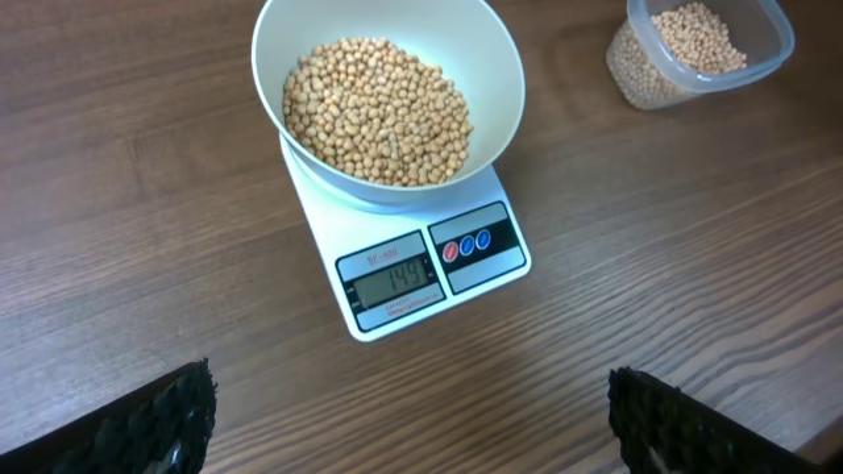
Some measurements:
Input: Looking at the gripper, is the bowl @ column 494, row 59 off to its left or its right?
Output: right
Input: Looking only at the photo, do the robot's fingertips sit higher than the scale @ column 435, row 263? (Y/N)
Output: N
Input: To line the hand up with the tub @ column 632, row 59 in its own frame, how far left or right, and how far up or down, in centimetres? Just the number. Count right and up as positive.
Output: (19, 5)
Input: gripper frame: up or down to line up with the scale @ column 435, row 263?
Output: down
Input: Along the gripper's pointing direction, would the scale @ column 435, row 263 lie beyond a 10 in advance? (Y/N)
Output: N
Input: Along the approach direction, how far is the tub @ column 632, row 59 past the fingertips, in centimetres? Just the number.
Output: 35
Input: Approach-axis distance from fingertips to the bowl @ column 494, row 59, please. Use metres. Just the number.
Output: 0.25
